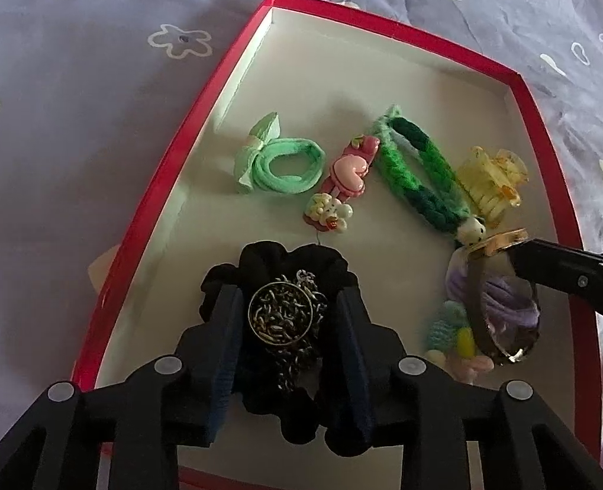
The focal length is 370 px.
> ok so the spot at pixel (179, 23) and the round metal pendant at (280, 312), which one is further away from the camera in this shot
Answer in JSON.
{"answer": "spot at pixel (179, 23)"}
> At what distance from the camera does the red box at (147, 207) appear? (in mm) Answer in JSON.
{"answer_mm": 126}
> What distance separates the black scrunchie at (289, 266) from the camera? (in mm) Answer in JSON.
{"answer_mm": 137}
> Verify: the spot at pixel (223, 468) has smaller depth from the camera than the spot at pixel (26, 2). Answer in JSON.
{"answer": true}
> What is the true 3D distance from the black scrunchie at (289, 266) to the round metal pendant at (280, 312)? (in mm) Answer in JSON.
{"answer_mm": 20}
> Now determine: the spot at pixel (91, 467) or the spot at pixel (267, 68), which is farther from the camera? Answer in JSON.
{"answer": "spot at pixel (267, 68)"}
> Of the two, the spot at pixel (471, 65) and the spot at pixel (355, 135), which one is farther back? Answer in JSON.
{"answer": "spot at pixel (471, 65)"}
